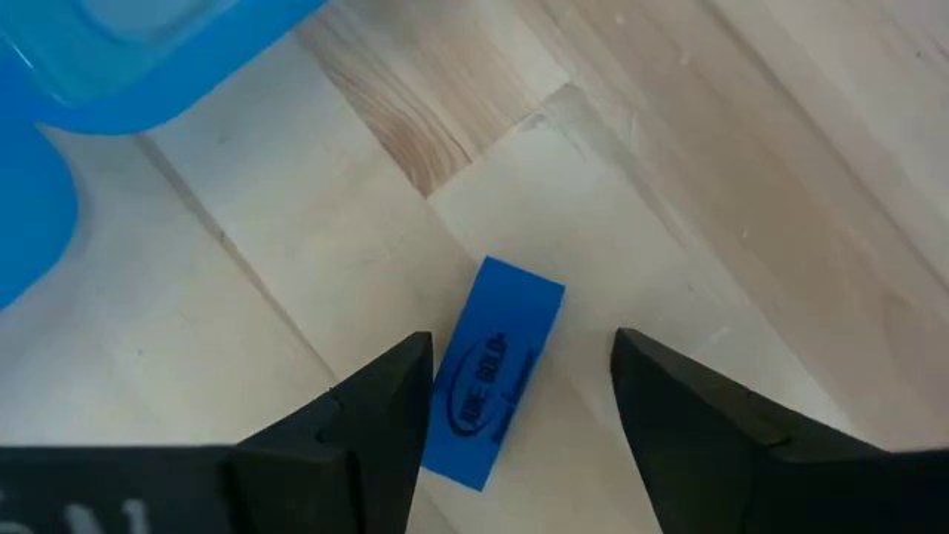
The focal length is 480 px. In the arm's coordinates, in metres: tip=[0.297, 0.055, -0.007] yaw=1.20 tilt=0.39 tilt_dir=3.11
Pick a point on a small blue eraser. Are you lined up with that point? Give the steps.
Small blue eraser: pixel (494, 370)
Where the gripper would land: (523, 350)
Gap right in the picture ≈ -0.006 m
Gap up in the picture ≈ -0.003 m
Picture right, in the arm's axes = (cos(yaw), sin(yaw)) = (cos(1.20), sin(1.20)) = (0.362, 0.932)
Picture up, in the arm's axes = (-sin(yaw), cos(yaw)) = (-0.932, 0.362)
Move = gap right × picture right + gap up × picture up = -0.006 × (0.362, 0.932) + (-0.003) × (-0.932, 0.362) = (0.001, -0.007) m
Goal = tip + move = (0.297, 0.055) + (0.001, -0.007) = (0.298, 0.048) m
Length of the move = √(0.001² + (-0.007)²) = 0.007 m
Lined up (within 0.02 m)? 0.007 < 0.02, so yes
